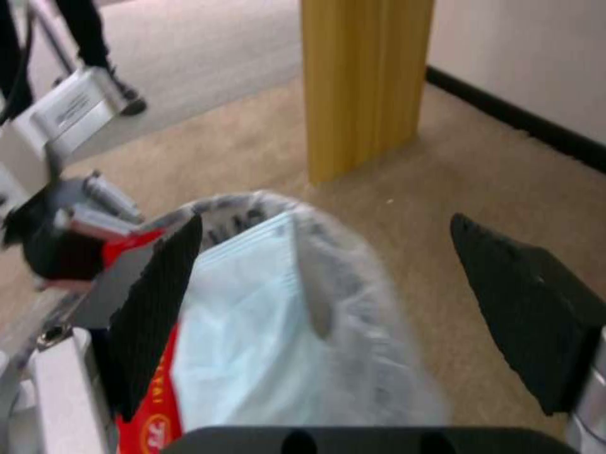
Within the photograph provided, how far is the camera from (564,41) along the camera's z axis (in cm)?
78.5

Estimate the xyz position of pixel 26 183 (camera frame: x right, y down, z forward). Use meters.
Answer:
(-0.208, -0.023, 0.228)

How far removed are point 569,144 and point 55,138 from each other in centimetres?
111.4

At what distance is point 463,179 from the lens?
84.0cm

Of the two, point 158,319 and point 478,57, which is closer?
point 158,319

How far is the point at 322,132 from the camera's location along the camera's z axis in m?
0.797

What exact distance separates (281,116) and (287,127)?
2.57 inches

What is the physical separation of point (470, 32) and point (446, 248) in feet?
2.074

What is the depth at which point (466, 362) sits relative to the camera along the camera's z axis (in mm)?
547

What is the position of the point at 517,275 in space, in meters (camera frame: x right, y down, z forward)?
(0.063, 0.011, 0.090)

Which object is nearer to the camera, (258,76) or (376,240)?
(376,240)

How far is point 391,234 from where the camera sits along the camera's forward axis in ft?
2.461

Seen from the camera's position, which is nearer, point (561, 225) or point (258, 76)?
point (561, 225)

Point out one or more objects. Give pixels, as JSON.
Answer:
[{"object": "mask", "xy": [253, 328]}]

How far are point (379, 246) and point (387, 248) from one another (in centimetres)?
1.9

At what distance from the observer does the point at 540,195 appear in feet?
2.530

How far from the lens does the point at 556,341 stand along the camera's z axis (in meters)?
0.078

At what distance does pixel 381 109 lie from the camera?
0.864 metres
